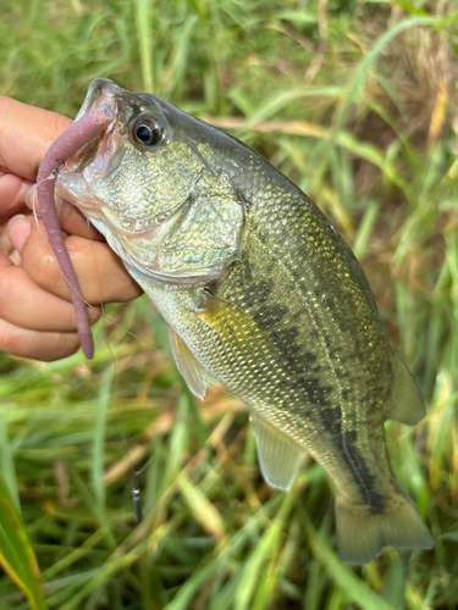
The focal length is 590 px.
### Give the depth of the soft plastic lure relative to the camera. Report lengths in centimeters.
approx. 19.6 centimeters

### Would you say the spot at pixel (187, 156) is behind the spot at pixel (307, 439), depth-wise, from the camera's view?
no

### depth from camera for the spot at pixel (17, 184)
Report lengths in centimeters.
approx. 23.8 centimeters

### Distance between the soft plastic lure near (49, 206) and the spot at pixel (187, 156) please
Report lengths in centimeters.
approx. 5.0 centimeters

